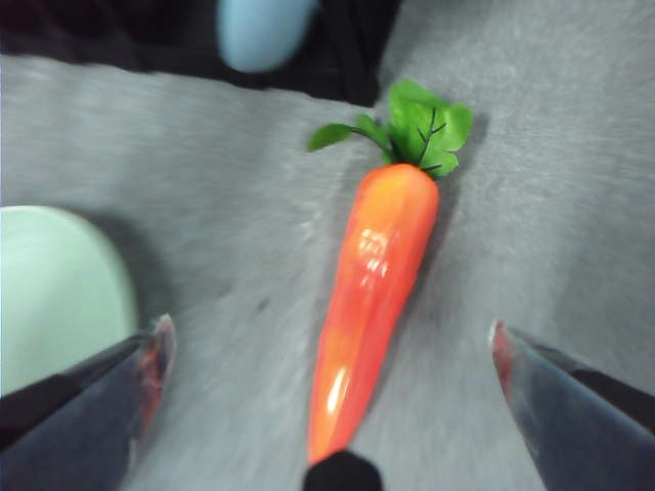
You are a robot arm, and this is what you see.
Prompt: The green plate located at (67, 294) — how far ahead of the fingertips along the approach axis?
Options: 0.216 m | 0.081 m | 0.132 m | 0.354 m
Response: 0.132 m

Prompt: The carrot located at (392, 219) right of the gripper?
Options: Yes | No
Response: Yes

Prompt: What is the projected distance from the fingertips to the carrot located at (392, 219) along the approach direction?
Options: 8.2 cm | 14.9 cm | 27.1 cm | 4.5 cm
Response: 8.2 cm

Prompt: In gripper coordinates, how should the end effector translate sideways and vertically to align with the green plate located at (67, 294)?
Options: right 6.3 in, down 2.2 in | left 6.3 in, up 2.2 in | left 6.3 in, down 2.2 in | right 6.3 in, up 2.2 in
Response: left 6.3 in, down 2.2 in

